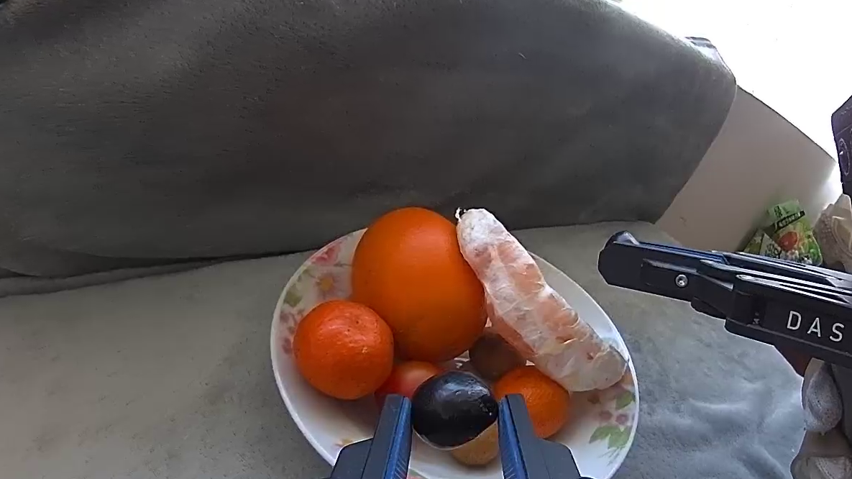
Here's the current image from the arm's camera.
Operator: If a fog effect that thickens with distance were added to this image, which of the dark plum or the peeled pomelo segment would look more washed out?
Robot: the peeled pomelo segment
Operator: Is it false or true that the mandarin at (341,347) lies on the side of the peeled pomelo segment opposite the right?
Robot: true
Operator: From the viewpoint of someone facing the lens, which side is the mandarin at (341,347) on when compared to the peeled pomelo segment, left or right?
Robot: right
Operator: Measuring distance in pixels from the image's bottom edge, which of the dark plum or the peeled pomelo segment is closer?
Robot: the dark plum
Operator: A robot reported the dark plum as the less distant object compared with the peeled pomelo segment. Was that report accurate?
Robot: yes
